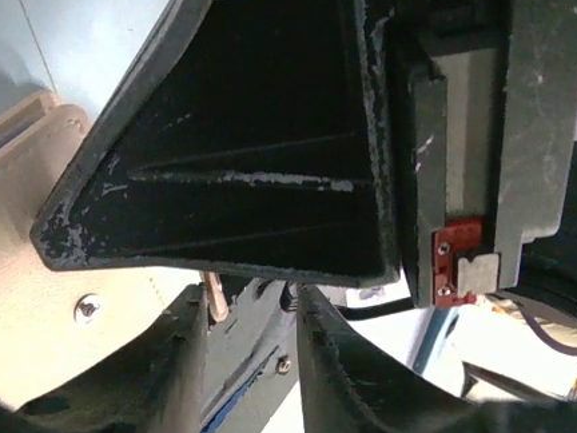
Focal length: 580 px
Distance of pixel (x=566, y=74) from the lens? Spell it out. Three inches.
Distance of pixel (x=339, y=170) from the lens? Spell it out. Four inches.
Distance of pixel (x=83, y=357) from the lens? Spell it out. Six inches.
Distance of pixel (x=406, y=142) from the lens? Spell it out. Three inches.
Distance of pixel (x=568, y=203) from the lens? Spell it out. Eleven inches.
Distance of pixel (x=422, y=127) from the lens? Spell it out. Three inches.
